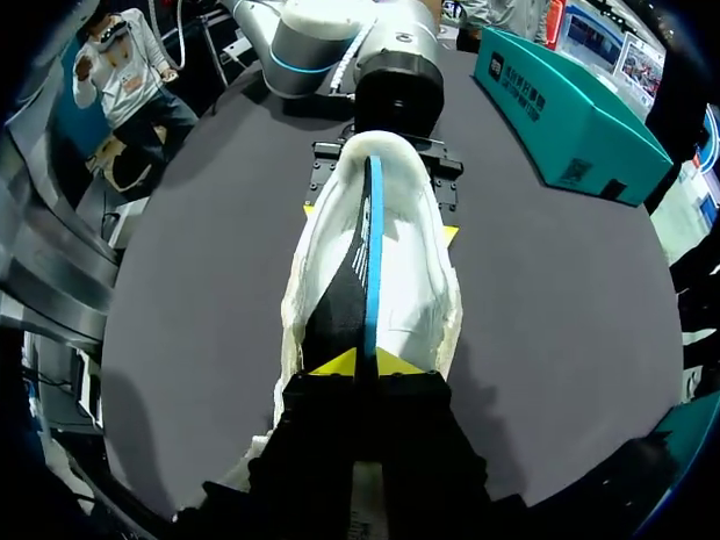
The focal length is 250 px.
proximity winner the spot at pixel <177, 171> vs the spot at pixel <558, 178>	the spot at pixel <558, 178>
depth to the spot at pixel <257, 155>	0.300 m
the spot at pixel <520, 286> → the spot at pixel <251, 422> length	0.274 m
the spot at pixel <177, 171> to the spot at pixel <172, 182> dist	0.030 m
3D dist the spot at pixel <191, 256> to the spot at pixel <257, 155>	0.167 m
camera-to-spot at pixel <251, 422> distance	0.167 m
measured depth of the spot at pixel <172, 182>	0.301 m
